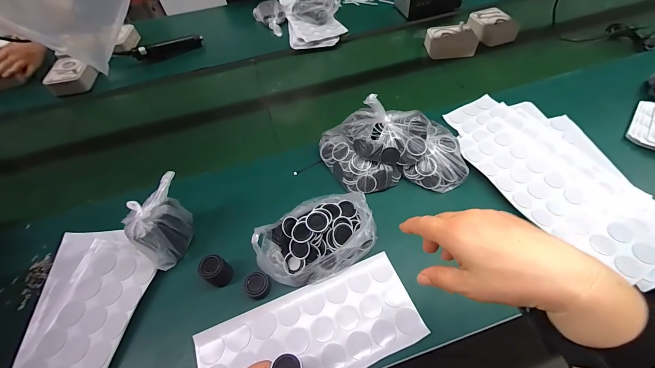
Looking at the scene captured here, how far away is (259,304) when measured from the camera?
44.7cm

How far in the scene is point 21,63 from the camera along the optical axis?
0.83 m

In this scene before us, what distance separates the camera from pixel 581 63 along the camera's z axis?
2.385 ft

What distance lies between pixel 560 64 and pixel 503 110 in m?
0.28

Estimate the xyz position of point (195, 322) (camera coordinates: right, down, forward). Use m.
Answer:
(-0.210, 0.220, 0.444)

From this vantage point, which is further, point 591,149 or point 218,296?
point 591,149

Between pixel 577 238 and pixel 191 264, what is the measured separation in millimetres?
664

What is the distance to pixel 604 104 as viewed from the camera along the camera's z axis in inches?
25.11

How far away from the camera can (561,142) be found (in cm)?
57.7

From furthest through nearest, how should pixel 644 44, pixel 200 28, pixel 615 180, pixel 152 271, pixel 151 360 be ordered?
pixel 200 28 > pixel 644 44 > pixel 615 180 > pixel 152 271 > pixel 151 360

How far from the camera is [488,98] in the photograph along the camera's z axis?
26.18 inches

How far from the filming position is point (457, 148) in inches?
21.67

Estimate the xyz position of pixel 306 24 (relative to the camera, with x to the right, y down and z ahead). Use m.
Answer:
(-0.071, -0.535, 0.931)

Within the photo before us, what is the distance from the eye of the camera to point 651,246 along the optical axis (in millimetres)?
448

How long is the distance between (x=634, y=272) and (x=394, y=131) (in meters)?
0.43

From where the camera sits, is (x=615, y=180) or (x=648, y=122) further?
(x=648, y=122)

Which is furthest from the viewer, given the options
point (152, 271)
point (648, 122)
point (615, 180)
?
point (648, 122)

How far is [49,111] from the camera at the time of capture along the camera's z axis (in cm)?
77.9

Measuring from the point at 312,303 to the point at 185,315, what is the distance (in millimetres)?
207

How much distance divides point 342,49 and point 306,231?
0.67m

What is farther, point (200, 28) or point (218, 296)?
point (200, 28)

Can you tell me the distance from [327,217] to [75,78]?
848 mm

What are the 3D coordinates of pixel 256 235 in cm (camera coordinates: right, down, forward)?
(-10.7, 7.9, 42.4)
